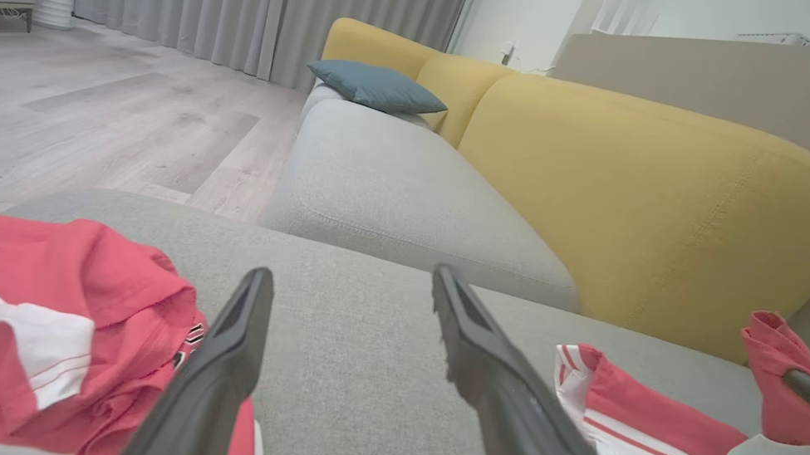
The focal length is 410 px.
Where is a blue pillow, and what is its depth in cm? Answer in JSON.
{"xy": [375, 87], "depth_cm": 162.4}
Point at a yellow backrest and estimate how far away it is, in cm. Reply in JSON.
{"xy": [649, 177], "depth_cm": 70.1}
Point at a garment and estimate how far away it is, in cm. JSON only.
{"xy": [649, 417], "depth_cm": 29.0}
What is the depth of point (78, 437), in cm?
17.3
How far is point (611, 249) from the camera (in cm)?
73.0
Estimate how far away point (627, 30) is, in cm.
160.4
